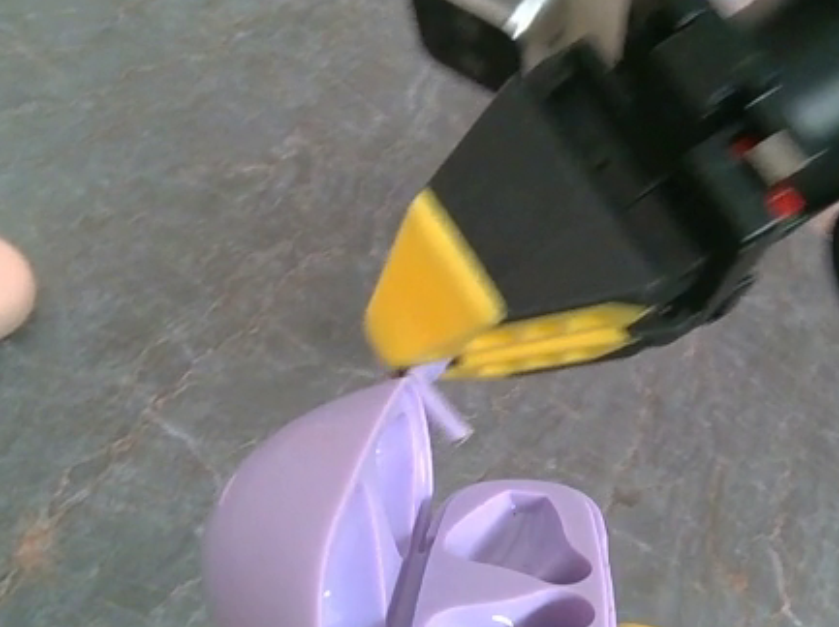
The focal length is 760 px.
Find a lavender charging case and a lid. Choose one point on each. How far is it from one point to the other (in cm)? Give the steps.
Lavender charging case: at (363, 597), depth: about 6.8 cm
Lid: at (307, 544), depth: about 6.0 cm
Offset across the image: about 0.7 cm
Depth offset = 6.8 - 6.0 = 0.8 cm
Straight-line distance = sqrt(offset across the image^2 + depth offset^2) = sqrt(0.7^2 + 0.8^2) = 1.1 cm
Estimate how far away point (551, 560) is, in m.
0.088
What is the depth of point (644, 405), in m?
0.400
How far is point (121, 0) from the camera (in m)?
0.430
